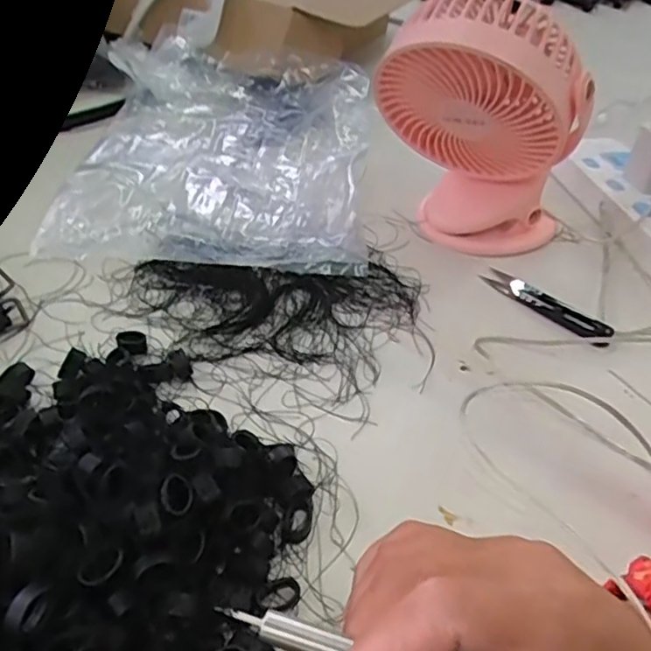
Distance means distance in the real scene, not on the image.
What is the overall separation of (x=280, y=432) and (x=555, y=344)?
193 millimetres

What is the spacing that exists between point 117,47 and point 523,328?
513 millimetres

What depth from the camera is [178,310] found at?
43.9cm

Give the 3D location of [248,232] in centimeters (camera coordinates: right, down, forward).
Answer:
(-5.7, -6.9, 47.7)

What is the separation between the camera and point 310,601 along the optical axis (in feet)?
1.001

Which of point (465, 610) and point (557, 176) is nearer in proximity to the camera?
point (465, 610)

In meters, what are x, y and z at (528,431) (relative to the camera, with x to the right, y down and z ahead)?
(0.118, 0.062, 0.373)

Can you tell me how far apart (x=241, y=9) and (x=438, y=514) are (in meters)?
0.555

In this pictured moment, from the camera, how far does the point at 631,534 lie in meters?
0.335

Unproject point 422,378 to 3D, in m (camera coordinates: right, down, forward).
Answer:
(0.059, 0.032, 0.395)

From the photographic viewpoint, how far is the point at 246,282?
0.450 m

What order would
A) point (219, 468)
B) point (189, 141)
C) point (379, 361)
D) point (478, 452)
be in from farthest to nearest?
point (189, 141) > point (379, 361) > point (478, 452) > point (219, 468)

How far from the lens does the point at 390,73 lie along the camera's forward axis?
1.418ft

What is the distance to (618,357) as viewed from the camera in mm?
424

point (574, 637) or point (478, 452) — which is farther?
point (478, 452)

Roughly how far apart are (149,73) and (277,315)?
0.354 metres

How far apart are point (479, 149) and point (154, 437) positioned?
30.4 centimetres

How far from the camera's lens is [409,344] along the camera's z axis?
0.413 metres

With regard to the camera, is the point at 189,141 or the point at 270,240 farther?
the point at 189,141

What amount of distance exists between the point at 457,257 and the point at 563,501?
216 mm

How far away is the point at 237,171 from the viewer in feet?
1.787

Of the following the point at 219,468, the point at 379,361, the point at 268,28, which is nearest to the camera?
the point at 219,468

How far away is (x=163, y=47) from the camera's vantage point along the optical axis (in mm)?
649
